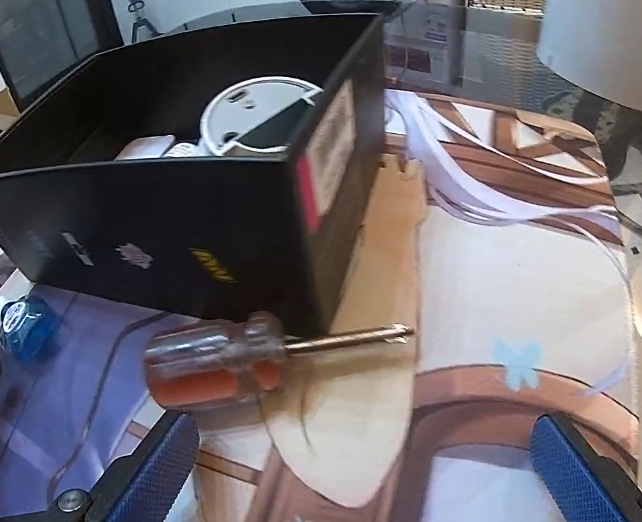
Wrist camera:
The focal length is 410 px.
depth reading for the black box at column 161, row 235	11 cm.
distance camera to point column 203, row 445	12 cm.
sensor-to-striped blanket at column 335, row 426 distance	Not found.
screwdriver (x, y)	column 240, row 358
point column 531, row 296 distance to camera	14 cm.
